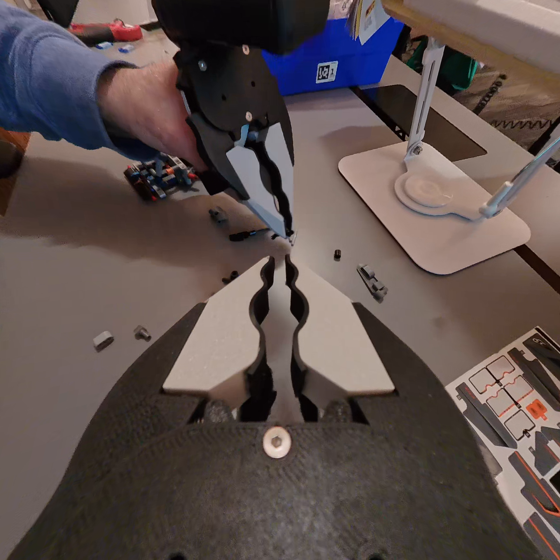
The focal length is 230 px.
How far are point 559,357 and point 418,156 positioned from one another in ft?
0.982

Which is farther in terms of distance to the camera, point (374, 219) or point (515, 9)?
point (374, 219)

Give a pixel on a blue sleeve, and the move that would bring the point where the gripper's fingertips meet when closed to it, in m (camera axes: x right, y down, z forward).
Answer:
(45, 75), offset (-0.192, -0.152, 0.040)

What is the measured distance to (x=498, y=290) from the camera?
0.254 metres

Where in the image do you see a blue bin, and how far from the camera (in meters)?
(333, 54), 0.422 meters

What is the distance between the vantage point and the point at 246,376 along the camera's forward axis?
0.224 ft

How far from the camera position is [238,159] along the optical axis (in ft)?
0.642

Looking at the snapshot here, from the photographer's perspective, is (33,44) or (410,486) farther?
(33,44)

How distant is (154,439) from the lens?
5.3 cm

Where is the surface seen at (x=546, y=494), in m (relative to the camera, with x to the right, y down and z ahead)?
(0.193, 0.155, 0.170)

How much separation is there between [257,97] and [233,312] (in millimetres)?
188

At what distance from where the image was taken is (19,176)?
335mm

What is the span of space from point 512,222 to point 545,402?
0.213 meters

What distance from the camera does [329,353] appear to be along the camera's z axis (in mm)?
74

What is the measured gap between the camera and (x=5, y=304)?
0.238m

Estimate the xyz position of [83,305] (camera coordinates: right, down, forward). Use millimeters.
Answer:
(-200, 26, 240)

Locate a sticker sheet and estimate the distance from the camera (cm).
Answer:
(515,409), 19.7 cm

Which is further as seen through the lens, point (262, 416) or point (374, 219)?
point (374, 219)

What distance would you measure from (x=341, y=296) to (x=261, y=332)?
3.8 centimetres

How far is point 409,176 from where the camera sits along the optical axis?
0.334 metres

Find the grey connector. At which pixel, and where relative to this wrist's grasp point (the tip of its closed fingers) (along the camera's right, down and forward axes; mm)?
[292, 239], offset (15, -34, 130)
